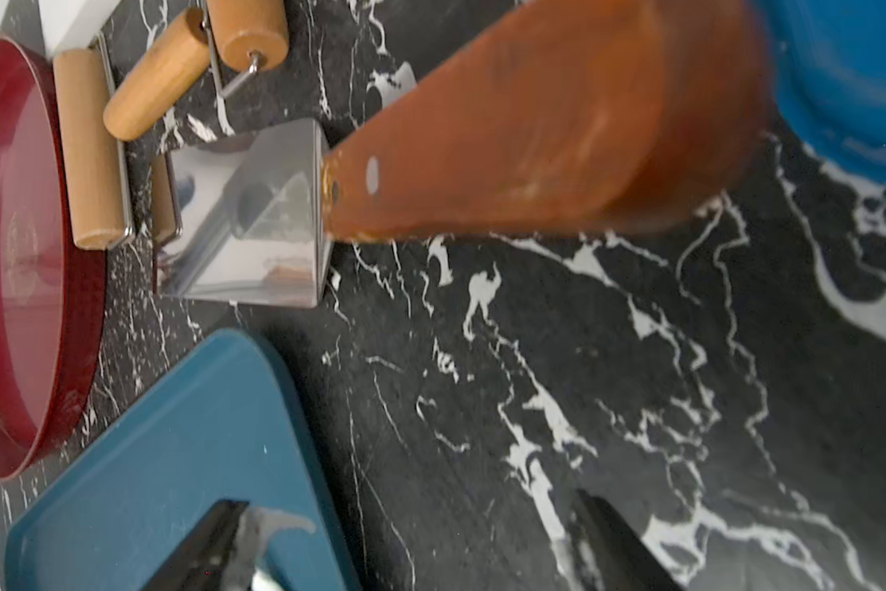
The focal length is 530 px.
- Is the scratched blue plastic tray seen at x=213, y=437 more or less of a hazard to an arm working on the left side of the view than to one on the right?
= more
- If the photo were rotated 180 degrees, which side would the scratched blue plastic tray seen at x=213, y=437 end up on, left or right?
= right
- Should the gripper head left in the camera's view if it wants to get sideways closer to the wooden roller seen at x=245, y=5?
= yes
